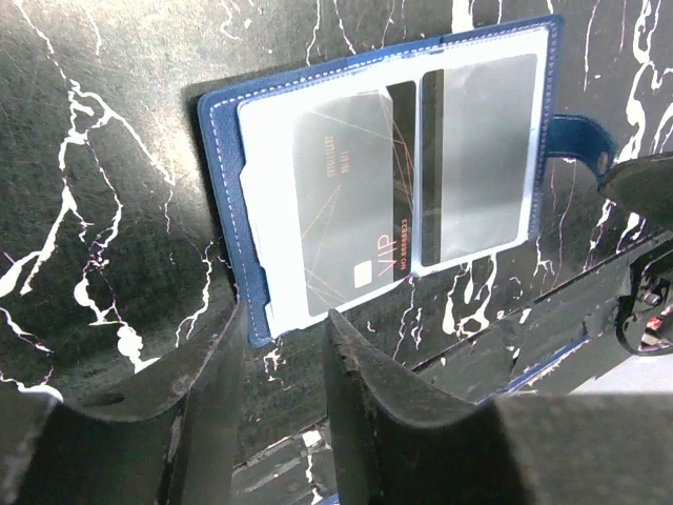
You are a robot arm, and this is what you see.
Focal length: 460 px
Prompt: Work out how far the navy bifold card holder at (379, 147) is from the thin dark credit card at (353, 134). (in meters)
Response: about 0.014 m

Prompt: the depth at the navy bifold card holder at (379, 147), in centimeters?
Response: about 17.3 cm

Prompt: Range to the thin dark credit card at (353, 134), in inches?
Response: about 6.5 in

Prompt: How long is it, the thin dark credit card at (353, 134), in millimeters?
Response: about 84 mm

